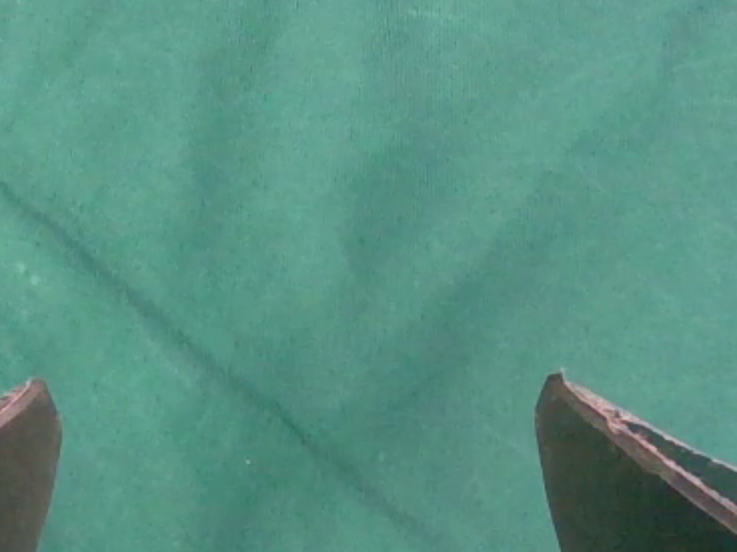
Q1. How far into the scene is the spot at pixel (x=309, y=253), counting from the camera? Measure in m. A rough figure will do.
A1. 0.26

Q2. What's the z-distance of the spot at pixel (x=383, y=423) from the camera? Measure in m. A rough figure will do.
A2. 0.26

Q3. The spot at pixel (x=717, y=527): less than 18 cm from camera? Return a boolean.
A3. true

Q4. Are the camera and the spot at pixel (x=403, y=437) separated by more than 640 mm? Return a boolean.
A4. false

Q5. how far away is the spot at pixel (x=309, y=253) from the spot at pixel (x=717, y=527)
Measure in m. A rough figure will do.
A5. 0.18

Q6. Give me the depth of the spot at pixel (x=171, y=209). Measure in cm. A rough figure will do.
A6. 24

